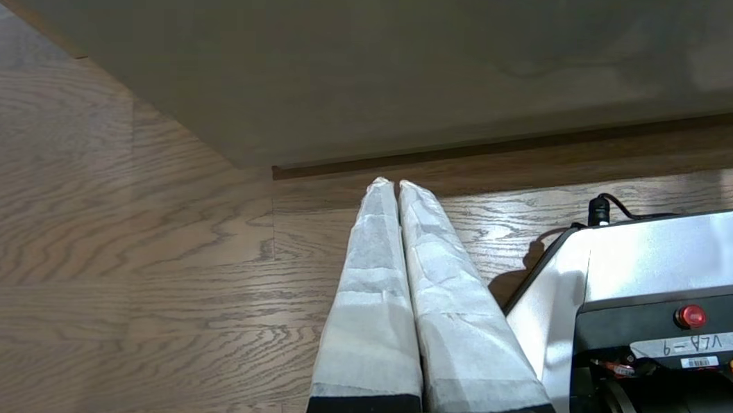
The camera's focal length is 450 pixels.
1. If I'm looking through this camera, how far away is the small barcode sticker at [700, 363]?
The depth is 55 cm.
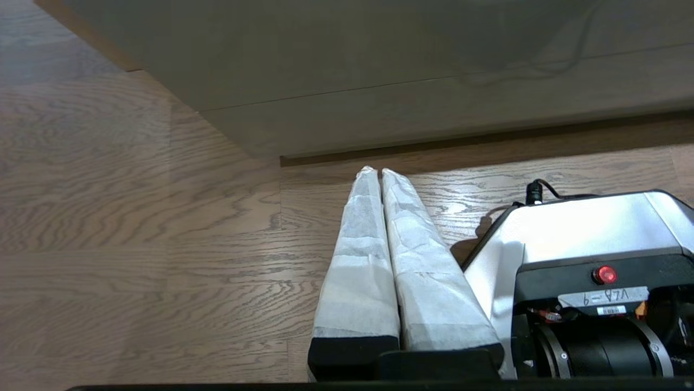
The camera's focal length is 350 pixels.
2. If I'm looking through this camera, how far away is pixel [416, 104]?
The depth is 62 cm.
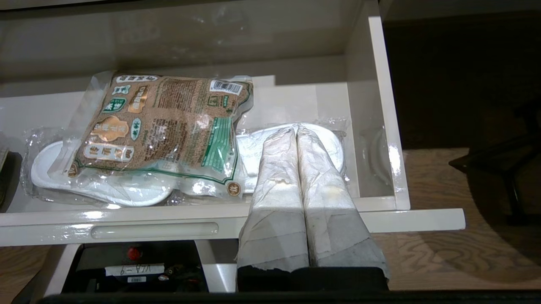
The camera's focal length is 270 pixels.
3. If I'm looking through this camera, how far away is pixel [349, 80]?
The depth is 48 cm.
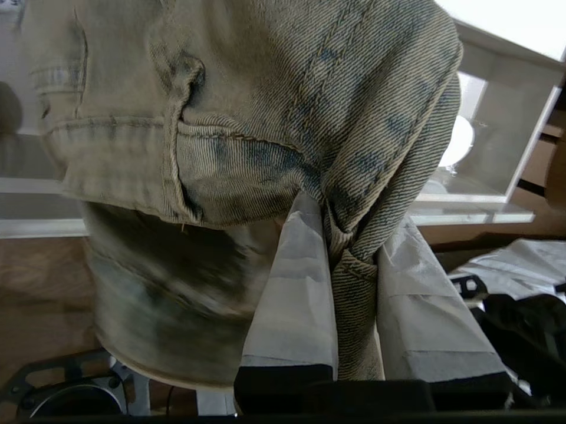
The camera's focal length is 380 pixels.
4. If I'm looking through this camera, how far away is pixel [35, 210]?
The depth is 37 cm.
